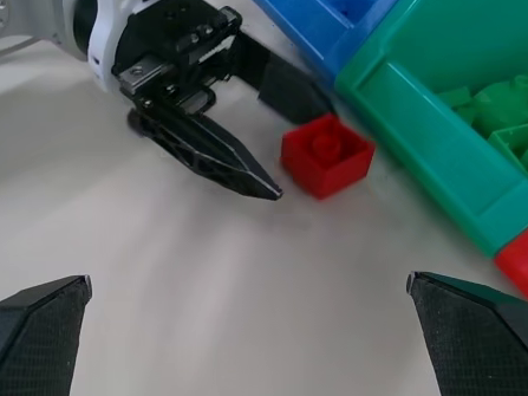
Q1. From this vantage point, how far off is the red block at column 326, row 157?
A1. Estimated at 22.1 cm.

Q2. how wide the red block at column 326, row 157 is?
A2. Maybe 3.7 cm.

